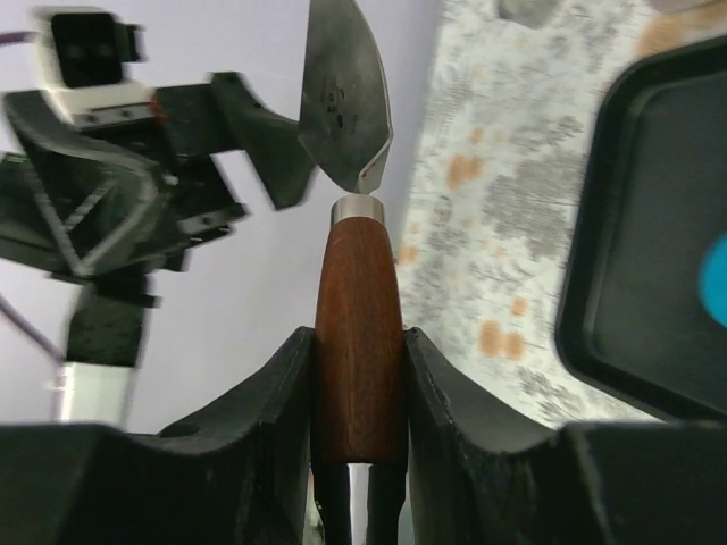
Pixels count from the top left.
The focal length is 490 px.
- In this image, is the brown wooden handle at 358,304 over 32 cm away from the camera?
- No.
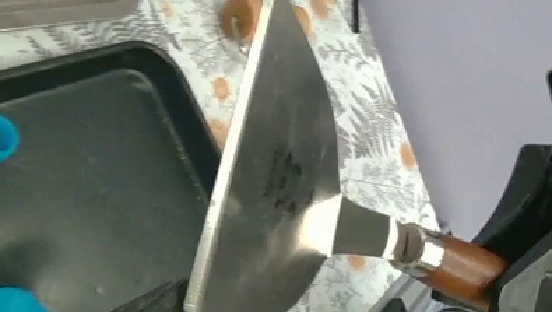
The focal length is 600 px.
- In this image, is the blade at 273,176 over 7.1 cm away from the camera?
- Yes.
